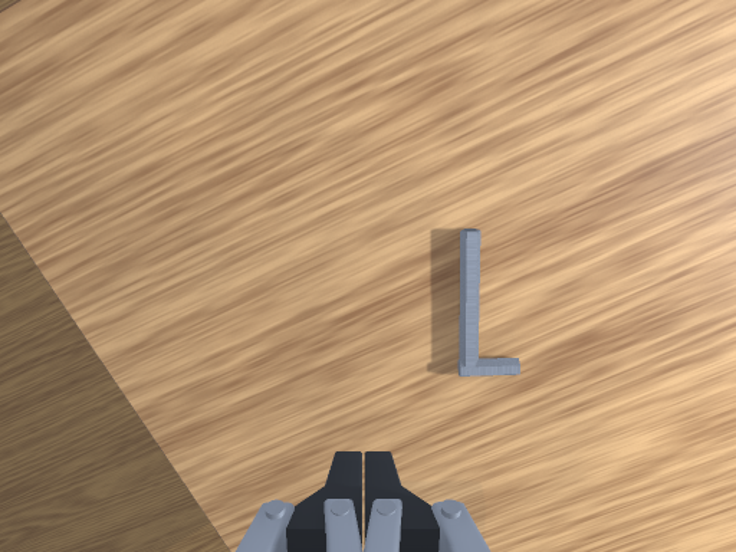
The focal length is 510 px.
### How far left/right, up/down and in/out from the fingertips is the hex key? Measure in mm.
Right 53 millimeters, up 4 millimeters and forward 110 millimeters

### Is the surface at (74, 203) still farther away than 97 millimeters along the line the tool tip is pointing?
Yes

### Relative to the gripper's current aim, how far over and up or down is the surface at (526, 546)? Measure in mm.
Right 95 millimeters and down 144 millimeters

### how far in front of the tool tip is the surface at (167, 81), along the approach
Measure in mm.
Approx. 127 millimeters

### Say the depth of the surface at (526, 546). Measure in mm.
Approx. 296 millimeters

